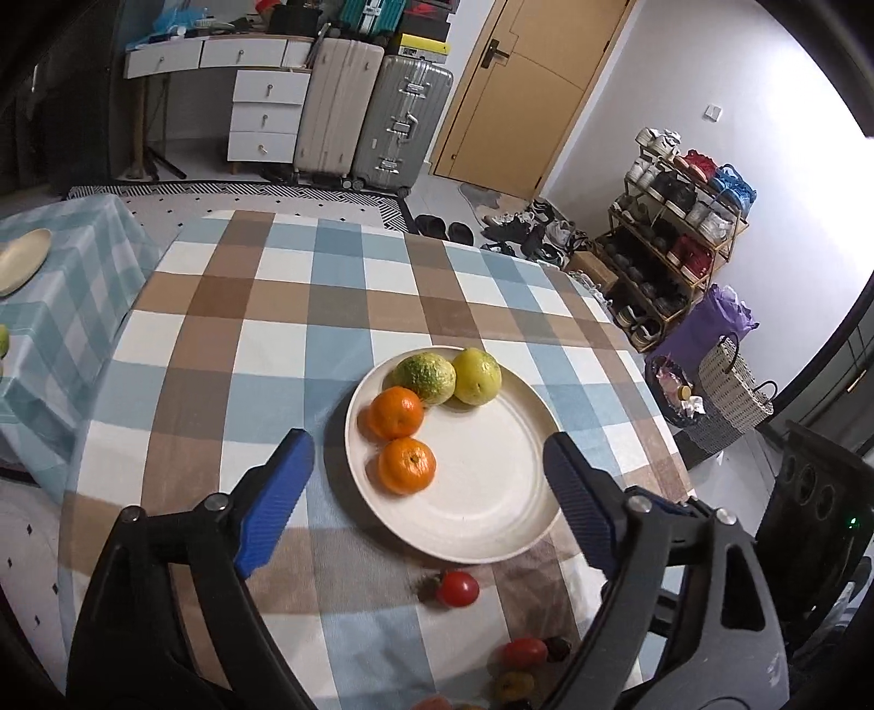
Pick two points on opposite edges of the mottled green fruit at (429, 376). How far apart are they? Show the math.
Physical span ≈ 5.3 cm
Edge pixels: (404, 359), (452, 393)
Span in pixels = √((452 - 404)² + (393 - 359)²) = 59 px
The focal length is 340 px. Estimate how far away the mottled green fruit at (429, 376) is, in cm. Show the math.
Distance = focal length × physical span / span in pixels = 340 × 5.3 / 59 = 30.5 cm
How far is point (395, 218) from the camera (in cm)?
166.9
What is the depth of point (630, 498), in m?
0.067
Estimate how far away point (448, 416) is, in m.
0.328
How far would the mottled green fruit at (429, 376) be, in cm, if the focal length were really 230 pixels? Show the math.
Distance = focal length × physical span / span in pixels = 230 × 5.3 / 59 = 20.7 cm
